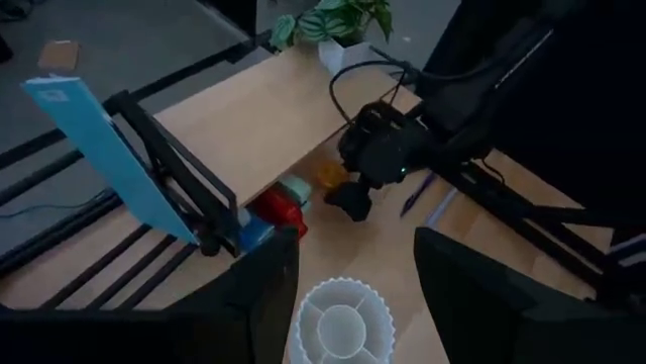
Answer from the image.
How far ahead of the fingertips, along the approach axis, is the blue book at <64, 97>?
~227 millimetres
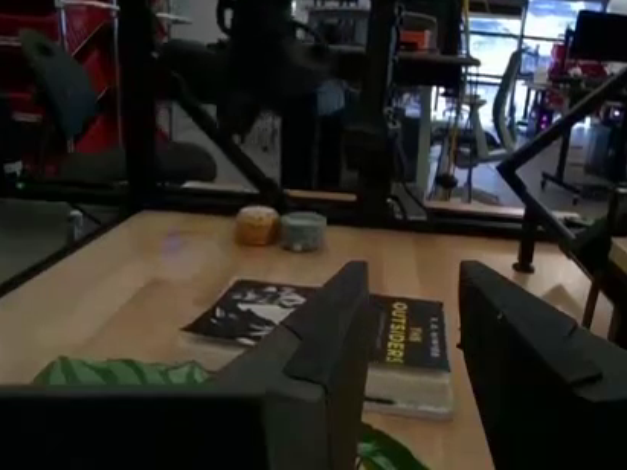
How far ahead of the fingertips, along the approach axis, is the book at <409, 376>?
~203 millimetres
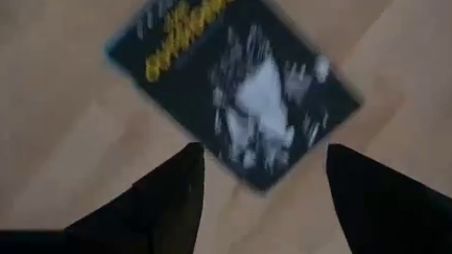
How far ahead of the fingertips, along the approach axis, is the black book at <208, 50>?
~213 millimetres
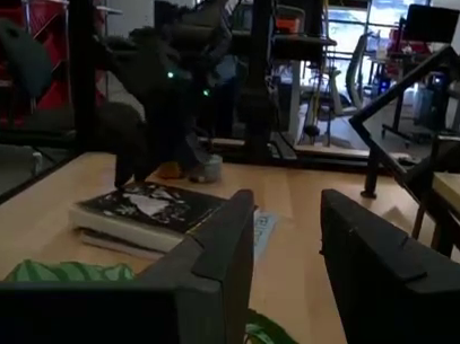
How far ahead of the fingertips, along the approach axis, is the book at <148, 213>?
~301 millimetres
